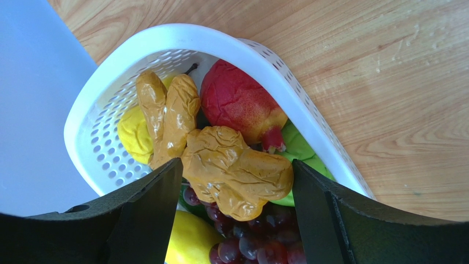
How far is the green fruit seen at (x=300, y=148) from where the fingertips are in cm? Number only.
4.7

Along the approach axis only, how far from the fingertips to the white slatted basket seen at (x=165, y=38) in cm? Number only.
3.2

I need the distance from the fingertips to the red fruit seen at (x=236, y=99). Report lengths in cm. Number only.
4.1

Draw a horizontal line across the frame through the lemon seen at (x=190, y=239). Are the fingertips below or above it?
above

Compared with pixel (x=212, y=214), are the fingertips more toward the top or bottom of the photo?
top

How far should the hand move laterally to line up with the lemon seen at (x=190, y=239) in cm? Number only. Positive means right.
-4.8

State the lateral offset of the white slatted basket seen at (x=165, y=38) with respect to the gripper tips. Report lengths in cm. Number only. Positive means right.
-3.6

